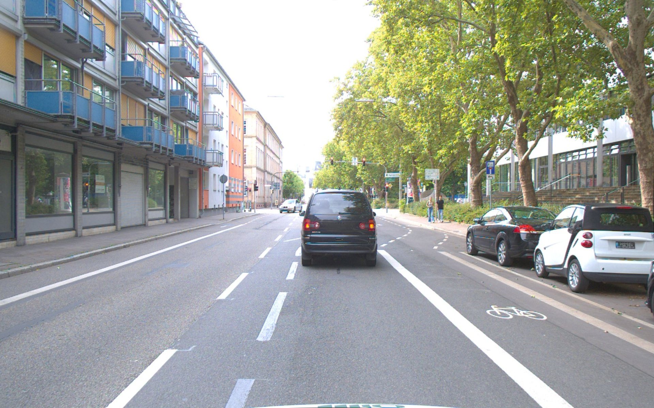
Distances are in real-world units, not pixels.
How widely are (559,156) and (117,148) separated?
39.4 metres

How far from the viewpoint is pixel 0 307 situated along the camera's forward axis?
821 centimetres

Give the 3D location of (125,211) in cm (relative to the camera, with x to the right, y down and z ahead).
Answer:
(-960, 49, 2550)

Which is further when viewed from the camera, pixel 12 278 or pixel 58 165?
pixel 58 165

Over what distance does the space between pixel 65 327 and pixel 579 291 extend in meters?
8.22

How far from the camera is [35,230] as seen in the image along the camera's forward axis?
17.6m

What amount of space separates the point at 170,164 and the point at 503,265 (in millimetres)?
24007

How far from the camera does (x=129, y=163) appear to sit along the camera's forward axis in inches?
1025

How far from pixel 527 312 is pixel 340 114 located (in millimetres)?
46232

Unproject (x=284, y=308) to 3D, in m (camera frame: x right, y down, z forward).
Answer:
(-0.67, 1.44, 7.69)

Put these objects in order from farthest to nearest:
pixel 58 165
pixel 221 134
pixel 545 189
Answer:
pixel 221 134 → pixel 545 189 → pixel 58 165

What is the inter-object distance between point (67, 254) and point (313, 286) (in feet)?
29.2

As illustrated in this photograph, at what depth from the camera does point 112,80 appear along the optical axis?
949 inches

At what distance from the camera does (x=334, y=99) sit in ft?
159

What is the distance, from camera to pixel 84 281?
34.7 ft

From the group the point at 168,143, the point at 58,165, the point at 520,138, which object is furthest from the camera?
the point at 168,143

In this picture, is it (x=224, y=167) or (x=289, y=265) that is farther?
(x=224, y=167)

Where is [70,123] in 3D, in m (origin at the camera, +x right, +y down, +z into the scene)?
(-8.01, -2.25, 16.82)

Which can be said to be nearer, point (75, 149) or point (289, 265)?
point (289, 265)

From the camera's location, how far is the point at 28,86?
1709cm

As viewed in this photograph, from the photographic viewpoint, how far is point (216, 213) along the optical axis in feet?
157

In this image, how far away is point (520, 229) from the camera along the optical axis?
13.0 metres

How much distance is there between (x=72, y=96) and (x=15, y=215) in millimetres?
3770
